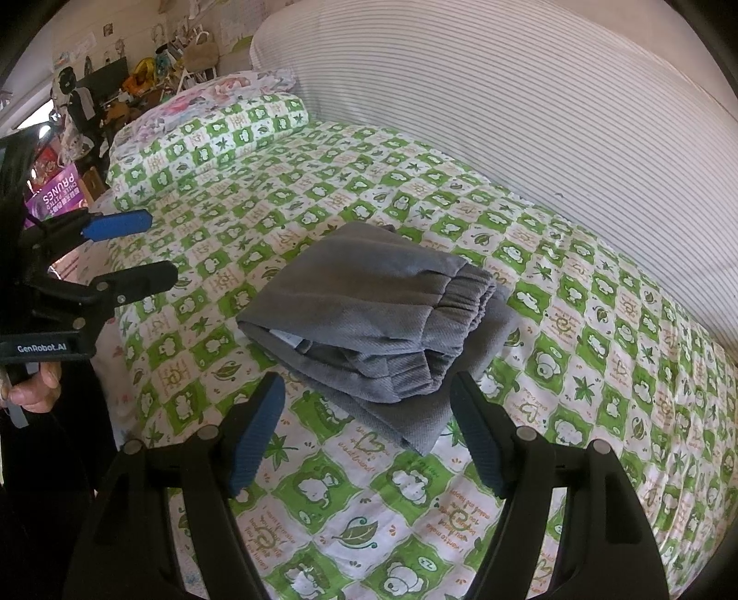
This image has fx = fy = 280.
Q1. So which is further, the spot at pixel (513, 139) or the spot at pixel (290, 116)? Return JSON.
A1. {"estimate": "spot at pixel (290, 116)"}

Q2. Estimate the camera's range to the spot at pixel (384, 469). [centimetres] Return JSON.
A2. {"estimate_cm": 14.9}

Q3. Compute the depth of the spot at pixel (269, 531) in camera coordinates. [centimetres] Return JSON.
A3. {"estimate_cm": 11.9}

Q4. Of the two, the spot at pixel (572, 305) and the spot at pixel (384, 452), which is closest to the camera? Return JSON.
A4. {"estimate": "spot at pixel (384, 452)"}

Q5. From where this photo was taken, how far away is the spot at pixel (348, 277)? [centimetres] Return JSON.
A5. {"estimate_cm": 21.2}

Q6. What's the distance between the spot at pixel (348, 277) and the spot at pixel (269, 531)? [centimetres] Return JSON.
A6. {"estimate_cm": 18.3}

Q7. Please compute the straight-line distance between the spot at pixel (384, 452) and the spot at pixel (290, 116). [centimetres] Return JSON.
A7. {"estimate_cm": 62.1}

